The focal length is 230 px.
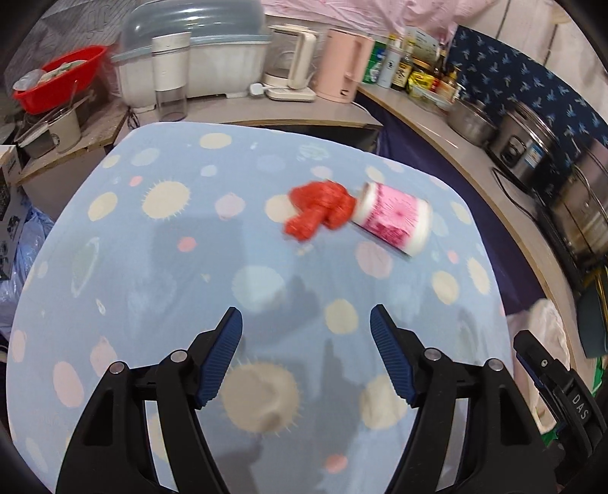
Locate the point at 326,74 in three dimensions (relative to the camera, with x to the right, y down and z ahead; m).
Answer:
(0.066, -0.520, 0.564)

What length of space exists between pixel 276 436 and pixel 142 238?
226 mm

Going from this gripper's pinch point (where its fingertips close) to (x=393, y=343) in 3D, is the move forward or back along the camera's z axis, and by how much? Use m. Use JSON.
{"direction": "back", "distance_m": 0.047}

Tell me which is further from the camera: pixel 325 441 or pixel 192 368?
pixel 325 441

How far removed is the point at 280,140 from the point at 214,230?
202 mm

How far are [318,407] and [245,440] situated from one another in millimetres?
65

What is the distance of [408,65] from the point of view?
2.184 ft

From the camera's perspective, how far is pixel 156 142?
0.296 m

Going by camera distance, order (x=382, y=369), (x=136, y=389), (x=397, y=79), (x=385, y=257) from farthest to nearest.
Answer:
(x=397, y=79) > (x=385, y=257) > (x=382, y=369) > (x=136, y=389)

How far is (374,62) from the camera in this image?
0.620 m

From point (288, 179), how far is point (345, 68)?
0.514 m

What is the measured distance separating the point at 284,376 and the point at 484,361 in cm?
25.2

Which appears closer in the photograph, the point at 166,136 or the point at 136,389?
the point at 136,389

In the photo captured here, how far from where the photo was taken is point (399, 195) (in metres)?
0.254

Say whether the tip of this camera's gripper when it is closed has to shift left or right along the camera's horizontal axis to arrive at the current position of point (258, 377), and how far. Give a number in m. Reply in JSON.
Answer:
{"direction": "left", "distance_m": 0.037}

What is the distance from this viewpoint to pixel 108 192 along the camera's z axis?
0.224 m

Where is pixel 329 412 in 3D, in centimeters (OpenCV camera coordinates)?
(2.0, 13.5, 15.5)

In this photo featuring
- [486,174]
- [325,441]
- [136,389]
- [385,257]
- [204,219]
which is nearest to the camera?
[136,389]

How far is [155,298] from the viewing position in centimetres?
17.4

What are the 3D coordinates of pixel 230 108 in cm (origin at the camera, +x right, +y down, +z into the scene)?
(-17.9, -33.2, 46.9)

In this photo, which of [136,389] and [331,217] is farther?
[331,217]

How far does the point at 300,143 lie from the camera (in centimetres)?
35.2

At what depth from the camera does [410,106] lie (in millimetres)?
638

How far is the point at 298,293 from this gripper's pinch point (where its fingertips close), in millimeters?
81

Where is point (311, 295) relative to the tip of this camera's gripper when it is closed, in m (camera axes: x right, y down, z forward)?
(0.006, 0.011, 0.083)

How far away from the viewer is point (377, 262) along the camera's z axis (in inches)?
9.88

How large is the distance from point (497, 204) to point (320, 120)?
46.3 cm
